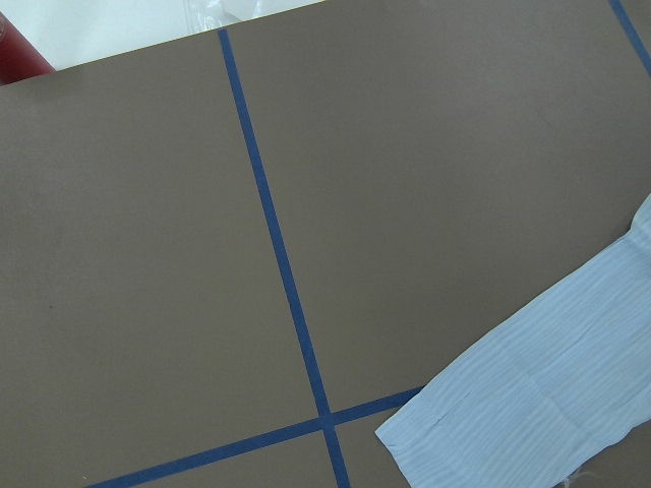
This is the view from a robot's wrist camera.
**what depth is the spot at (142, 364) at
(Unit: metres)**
0.405 m.

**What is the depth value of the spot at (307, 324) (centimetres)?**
41.0 cm.

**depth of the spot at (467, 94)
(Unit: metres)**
0.462 m.

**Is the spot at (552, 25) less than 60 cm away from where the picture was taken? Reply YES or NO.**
YES.

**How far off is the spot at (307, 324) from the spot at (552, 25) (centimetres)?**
38.9 cm.

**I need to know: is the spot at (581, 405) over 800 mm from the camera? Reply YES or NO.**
NO.

